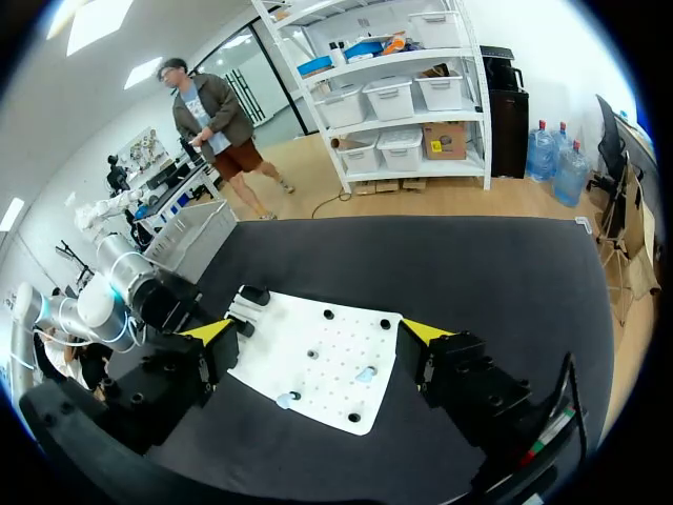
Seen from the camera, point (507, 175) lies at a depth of 122.4 centimeters.
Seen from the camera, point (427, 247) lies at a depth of 31.5 centimeters.
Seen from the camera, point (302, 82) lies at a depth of 118.3 centimeters.
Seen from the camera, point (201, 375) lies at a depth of 6.6 centimeters.
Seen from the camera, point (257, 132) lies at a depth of 368.9 centimeters.
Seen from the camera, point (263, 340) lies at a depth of 30.8 centimeters.
